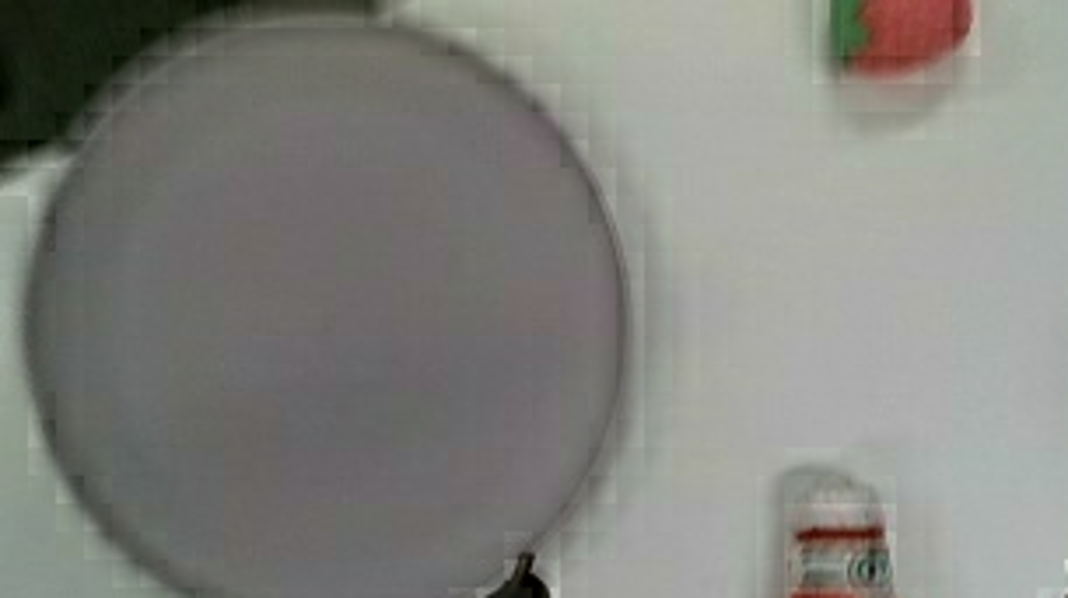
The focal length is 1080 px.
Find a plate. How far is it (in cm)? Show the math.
Pixel: (320, 330)
Edge pixels: (26, 319), (628, 319)
Span in pixels = 628 − 26 = 602 px
Physical span ≈ 21.5 cm
Depth = focal length × physical span / span in pixels = 1080 × 21.5 / 602 = 38.6 cm
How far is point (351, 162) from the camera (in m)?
0.38
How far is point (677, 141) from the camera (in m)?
0.40
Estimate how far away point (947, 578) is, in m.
0.43
